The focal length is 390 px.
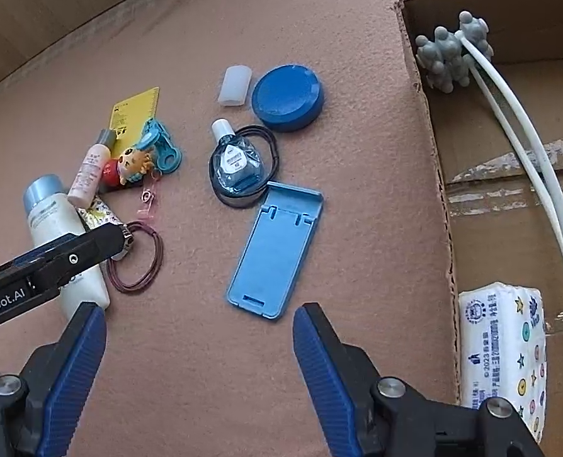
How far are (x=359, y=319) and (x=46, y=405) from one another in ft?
0.539

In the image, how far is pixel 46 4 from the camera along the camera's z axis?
0.376m

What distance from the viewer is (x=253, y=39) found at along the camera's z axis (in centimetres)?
29.0

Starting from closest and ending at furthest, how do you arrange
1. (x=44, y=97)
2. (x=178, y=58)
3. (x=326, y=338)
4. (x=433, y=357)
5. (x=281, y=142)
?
(x=326, y=338) → (x=433, y=357) → (x=281, y=142) → (x=178, y=58) → (x=44, y=97)

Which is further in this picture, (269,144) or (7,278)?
(269,144)

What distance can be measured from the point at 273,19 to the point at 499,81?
204 mm

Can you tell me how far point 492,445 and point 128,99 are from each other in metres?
0.351

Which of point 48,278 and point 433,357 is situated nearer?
point 48,278

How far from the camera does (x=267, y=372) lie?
8.18 inches

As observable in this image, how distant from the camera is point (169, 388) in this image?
22.2 cm

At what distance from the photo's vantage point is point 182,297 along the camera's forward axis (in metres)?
0.241

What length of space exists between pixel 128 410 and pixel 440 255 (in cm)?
21.5

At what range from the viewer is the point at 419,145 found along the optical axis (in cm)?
21.9

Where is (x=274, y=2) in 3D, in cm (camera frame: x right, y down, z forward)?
(0.3, -19.3, 29.7)

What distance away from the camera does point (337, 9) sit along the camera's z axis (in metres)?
0.271

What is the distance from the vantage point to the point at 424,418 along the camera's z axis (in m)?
0.071

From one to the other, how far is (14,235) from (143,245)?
177 millimetres

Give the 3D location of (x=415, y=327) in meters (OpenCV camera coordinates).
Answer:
(0.071, 0.050, 0.190)

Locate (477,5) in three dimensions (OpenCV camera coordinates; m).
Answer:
(0.116, -0.118, 0.172)

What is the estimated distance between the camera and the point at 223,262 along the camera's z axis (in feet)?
0.782

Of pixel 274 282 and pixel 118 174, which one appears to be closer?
pixel 274 282

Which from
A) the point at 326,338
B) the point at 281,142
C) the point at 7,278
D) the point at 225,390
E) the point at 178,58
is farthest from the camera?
the point at 178,58
